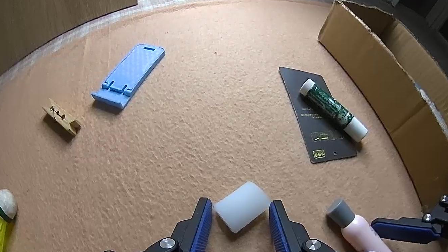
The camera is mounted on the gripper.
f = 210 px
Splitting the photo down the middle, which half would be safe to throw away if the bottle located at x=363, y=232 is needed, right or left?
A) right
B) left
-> B)
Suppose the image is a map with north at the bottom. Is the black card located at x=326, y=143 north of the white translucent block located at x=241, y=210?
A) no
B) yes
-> A)
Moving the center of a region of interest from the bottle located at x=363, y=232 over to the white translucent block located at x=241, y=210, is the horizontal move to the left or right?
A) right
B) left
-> B)
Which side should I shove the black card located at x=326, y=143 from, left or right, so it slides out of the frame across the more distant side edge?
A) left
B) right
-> B)
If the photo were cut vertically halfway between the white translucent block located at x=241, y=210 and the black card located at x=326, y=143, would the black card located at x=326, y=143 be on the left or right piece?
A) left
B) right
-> B)
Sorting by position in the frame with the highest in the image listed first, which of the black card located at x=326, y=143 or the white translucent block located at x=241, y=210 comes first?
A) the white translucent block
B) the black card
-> B)
